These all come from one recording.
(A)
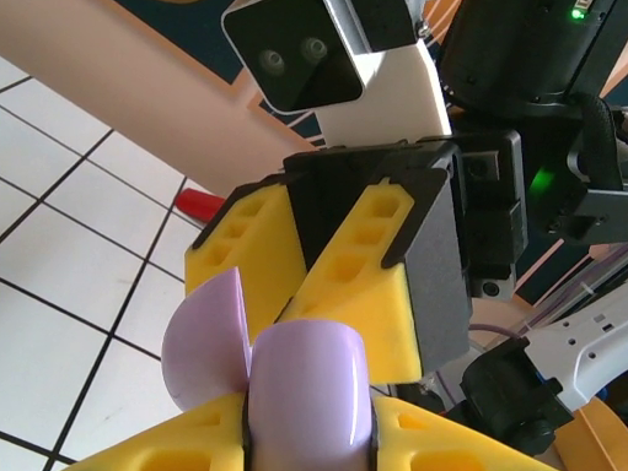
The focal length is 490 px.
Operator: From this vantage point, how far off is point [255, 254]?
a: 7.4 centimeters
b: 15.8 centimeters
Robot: b
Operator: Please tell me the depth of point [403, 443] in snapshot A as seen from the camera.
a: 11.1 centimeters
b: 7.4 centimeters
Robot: b
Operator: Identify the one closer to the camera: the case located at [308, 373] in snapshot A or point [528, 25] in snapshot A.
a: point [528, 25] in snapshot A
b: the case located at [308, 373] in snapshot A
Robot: b
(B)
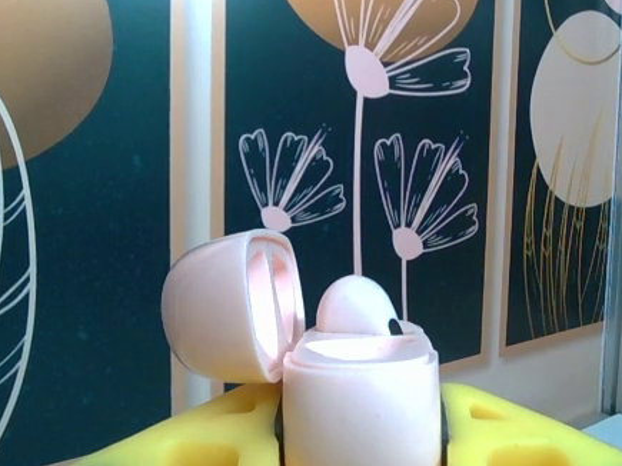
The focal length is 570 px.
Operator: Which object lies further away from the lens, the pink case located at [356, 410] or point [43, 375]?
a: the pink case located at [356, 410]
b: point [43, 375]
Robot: b
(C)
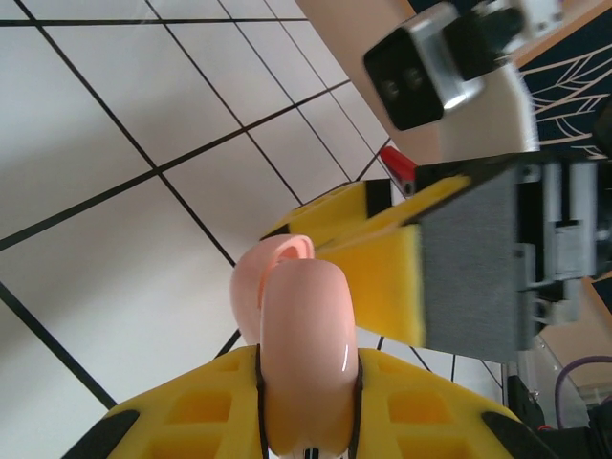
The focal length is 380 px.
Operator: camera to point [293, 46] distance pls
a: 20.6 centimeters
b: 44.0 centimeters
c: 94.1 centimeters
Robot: b
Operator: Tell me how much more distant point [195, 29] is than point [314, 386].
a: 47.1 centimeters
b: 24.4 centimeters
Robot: b
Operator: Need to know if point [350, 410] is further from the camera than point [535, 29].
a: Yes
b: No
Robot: b
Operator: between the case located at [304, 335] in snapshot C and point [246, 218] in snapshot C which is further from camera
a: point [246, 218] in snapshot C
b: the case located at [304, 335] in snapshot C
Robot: a
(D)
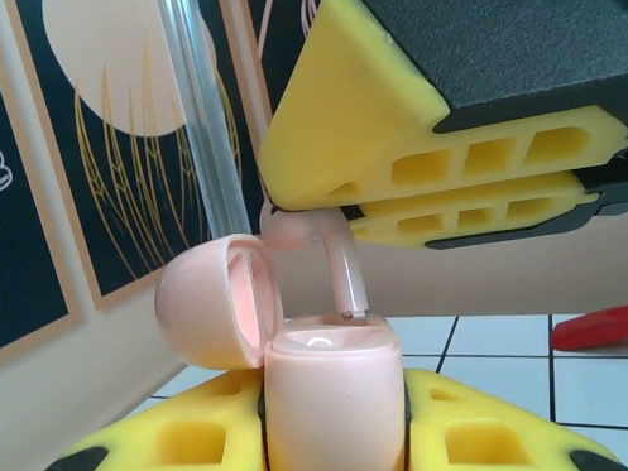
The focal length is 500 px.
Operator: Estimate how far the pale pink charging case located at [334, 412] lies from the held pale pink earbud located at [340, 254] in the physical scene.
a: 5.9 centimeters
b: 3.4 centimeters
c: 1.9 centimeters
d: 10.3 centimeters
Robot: b
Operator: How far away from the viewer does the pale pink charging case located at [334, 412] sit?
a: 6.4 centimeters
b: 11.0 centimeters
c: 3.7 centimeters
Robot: a
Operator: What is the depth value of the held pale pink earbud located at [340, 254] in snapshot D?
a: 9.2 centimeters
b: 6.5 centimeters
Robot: a
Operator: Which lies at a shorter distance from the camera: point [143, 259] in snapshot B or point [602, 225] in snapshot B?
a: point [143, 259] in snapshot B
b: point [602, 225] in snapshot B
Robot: a
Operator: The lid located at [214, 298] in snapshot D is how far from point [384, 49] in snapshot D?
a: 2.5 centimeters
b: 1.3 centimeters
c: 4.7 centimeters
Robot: c
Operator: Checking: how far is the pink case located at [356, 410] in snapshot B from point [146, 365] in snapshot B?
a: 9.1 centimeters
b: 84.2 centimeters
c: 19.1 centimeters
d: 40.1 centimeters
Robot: d
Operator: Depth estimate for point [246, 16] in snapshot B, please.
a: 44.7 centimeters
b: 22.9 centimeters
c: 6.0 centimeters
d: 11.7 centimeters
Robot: a
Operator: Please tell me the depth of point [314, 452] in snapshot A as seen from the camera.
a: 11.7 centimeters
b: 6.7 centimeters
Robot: b
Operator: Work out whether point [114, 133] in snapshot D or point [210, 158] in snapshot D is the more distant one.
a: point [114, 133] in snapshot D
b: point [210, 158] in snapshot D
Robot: b
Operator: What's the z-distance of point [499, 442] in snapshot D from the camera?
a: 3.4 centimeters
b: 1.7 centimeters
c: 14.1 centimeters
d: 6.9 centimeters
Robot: d
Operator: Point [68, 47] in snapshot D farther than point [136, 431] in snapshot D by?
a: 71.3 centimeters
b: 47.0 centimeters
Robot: b
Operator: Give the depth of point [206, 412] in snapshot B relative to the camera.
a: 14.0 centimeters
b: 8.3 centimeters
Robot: b
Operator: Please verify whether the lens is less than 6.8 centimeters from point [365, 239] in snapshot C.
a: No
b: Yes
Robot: a
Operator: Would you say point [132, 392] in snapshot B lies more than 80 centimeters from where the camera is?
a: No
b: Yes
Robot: a
